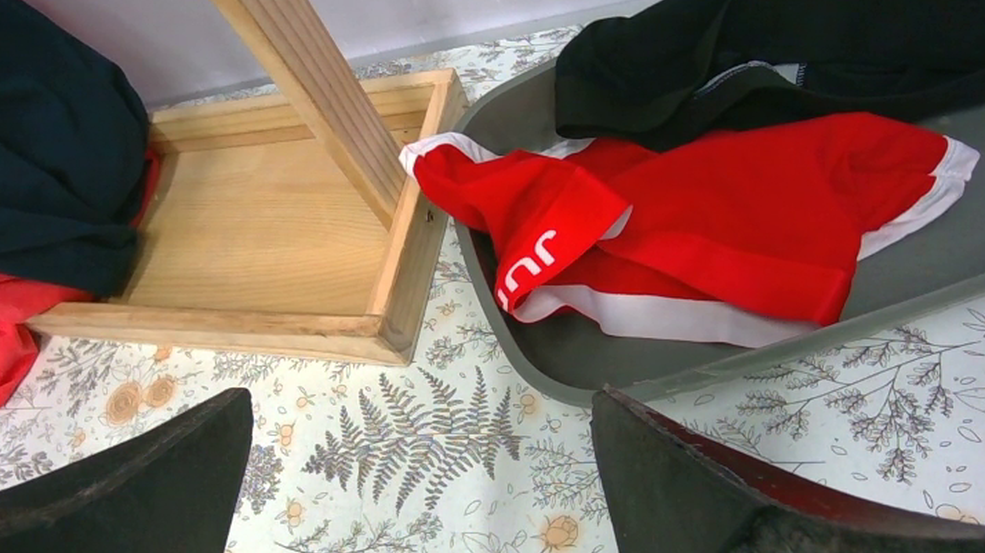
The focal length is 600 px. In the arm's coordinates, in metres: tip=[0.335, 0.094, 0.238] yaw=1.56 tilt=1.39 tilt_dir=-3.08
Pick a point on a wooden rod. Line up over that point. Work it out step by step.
Wooden rod: at (273, 18)
Where the gripper would land: (577, 539)
Gap right in the picture ~ -0.090 m
Gap up in the picture ~ 0.229 m
Picture right, in the arm's axes = (cos(yaw), sin(yaw)) = (cos(1.56), sin(1.56)) = (0.011, 1.000)
Picture up, in the arm's axes = (-sin(yaw), cos(yaw)) = (-1.000, 0.011)
Move = gap right * picture right + gap up * picture up = -0.090 * (0.011, 1.000) + 0.229 * (-1.000, 0.011) = (-0.230, -0.087) m
Goal = tip + move = (0.335, 0.094) + (-0.230, -0.087) = (0.105, 0.007) m
Distance to move = sqrt((-0.230)**2 + (-0.087)**2) = 0.246 m
Lined up already (within 0.02 m)? 0.246 >= 0.02, so no
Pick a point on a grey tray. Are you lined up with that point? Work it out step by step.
Grey tray: at (940, 266)
Where the gripper would land: (577, 539)
Gap right in the picture ~ 0.217 m
Gap up in the picture ~ 0.130 m
Picture right, in the arm's axes = (cos(yaw), sin(yaw)) = (cos(1.56), sin(1.56)) = (0.011, 1.000)
Picture up, in the arm's axes = (-sin(yaw), cos(yaw)) = (-1.000, 0.011)
Move = gap right * picture right + gap up * picture up = 0.217 * (0.011, 1.000) + 0.130 * (-1.000, 0.011) = (-0.128, 0.218) m
Goal = tip + move = (0.335, 0.094) + (-0.128, 0.218) = (0.207, 0.312) m
Distance to move = sqrt((-0.128)**2 + 0.218**2) = 0.253 m
Lined up (within 0.02 m)? 0.253 >= 0.02, so no
